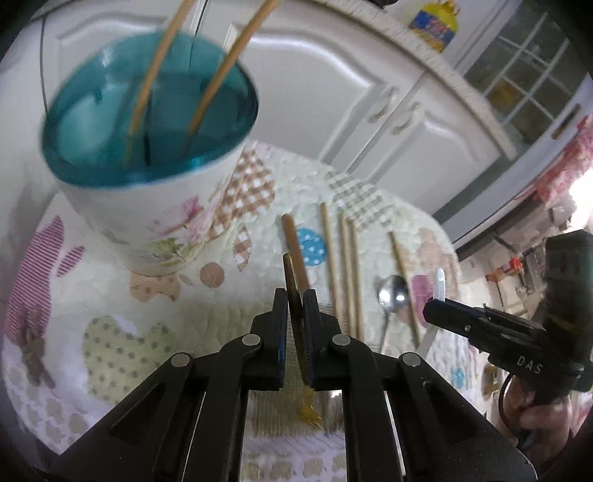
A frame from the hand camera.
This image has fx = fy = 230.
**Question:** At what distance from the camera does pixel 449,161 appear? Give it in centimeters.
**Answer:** 52.5 centimeters.

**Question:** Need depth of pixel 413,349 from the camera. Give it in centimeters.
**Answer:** 20.7 centimeters.

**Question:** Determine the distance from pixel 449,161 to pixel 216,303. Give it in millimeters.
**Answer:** 691 millimeters.

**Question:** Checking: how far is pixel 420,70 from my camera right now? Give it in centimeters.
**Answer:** 31.0 centimeters.

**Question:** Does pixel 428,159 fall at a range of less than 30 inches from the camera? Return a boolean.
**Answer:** True

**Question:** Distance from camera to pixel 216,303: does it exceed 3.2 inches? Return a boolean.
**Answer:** True

